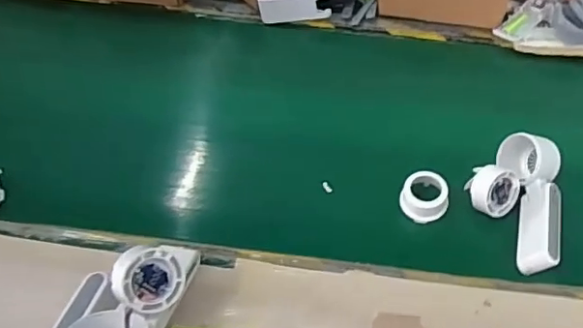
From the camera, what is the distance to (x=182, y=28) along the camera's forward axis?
978 mm

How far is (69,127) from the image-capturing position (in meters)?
1.35

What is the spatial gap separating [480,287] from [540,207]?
116mm

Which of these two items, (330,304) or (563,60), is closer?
(330,304)

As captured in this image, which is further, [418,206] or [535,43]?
[535,43]

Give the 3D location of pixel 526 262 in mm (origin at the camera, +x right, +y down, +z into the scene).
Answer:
(243, 102, 542)

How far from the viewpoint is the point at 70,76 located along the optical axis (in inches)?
51.50

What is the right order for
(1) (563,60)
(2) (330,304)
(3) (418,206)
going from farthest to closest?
(1) (563,60) → (3) (418,206) → (2) (330,304)

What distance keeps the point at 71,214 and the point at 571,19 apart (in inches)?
46.68

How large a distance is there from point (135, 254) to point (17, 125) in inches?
34.96

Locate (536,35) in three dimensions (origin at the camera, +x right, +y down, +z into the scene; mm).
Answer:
(360, -189, 782)

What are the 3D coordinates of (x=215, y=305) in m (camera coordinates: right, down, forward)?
(-0.071, 0.136, 0.541)

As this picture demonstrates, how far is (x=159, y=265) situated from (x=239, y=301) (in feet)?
0.32

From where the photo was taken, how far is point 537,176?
23.07 inches

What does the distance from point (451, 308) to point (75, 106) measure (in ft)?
3.61

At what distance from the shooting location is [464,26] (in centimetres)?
81.0

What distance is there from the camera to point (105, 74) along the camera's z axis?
1364 millimetres

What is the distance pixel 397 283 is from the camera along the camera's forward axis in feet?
1.75

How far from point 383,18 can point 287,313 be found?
502mm

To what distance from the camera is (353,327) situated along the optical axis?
510 mm

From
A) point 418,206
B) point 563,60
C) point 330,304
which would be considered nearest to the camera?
point 330,304

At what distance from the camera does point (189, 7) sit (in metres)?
0.87
